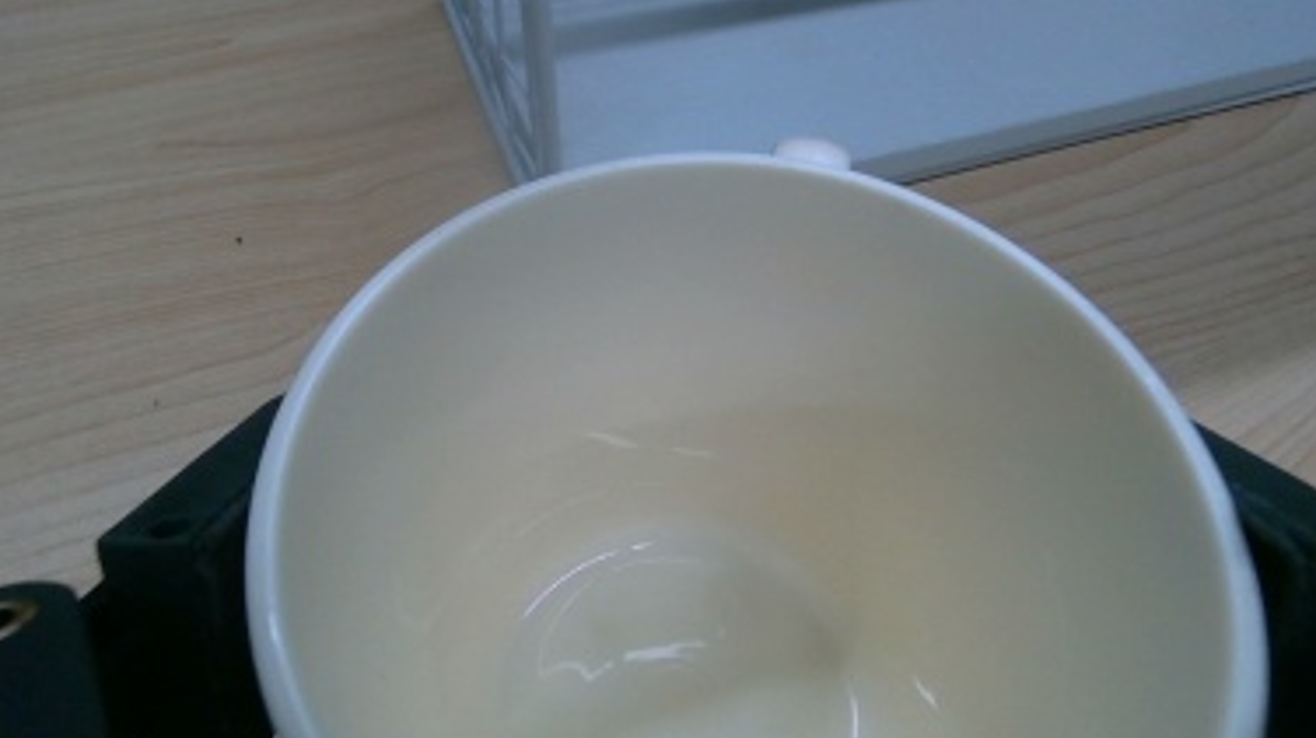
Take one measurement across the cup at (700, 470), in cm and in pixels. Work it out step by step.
True span: about 8.6 cm
Endpoints: (260, 470), (1216, 470)
Span in the image = 1216 - 260 = 956 px
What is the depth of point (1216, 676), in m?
0.061
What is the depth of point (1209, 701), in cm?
6.1
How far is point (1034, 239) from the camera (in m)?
0.216
